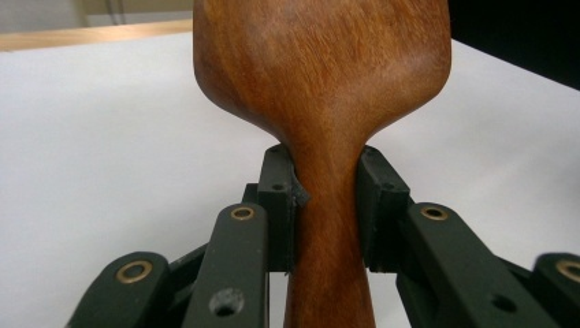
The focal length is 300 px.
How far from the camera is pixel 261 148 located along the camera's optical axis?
23.4cm

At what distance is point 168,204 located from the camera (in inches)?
7.22

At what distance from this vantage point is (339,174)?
8.2cm

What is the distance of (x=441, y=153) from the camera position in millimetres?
263

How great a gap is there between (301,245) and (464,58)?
48.5 cm

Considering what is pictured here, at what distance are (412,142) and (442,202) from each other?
0.229ft

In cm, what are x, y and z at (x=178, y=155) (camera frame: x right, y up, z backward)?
(-8.1, 0.7, -21.5)

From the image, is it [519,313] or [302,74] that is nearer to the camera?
[519,313]

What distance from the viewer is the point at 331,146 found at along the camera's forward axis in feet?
0.267

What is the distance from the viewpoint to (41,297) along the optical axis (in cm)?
13.6

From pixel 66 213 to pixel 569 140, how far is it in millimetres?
451

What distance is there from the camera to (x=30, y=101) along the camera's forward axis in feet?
0.772

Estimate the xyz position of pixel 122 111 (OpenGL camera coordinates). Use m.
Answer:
(-0.138, 0.044, -0.244)

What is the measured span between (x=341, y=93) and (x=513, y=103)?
38.8cm

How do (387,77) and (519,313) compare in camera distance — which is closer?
(519,313)

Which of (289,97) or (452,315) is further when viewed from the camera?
(289,97)

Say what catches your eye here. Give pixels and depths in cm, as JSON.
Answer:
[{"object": "hairbrush", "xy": [328, 205], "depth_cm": 8.2}]

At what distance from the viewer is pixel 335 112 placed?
8.1 cm
